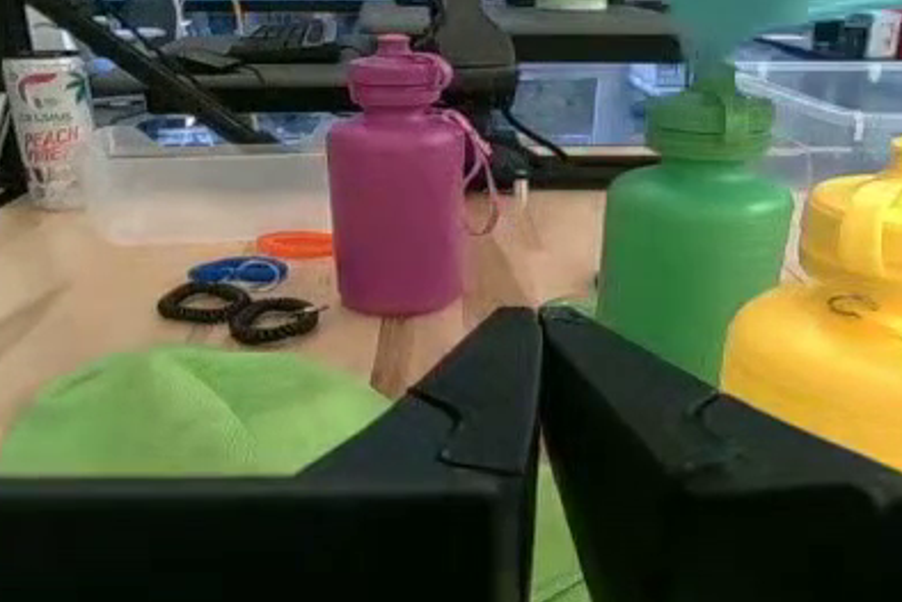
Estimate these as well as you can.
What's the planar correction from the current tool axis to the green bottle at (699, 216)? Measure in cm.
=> Right by 8.7 cm / down by 4.4 cm
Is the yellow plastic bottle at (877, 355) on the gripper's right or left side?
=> Right
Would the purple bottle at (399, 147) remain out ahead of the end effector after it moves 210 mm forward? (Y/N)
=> Y
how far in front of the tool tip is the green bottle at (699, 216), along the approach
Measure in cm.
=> 17.3 cm
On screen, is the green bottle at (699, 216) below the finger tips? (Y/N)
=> N
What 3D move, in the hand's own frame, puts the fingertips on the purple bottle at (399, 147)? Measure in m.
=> Left by 0.035 m / down by 0.053 m / forward by 0.303 m
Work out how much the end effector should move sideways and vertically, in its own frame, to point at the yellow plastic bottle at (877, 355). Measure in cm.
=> Right by 9.0 cm / down by 3.5 cm
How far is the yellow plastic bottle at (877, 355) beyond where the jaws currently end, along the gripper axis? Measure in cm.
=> 5.5 cm
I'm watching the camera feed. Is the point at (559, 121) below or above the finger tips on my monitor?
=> Above
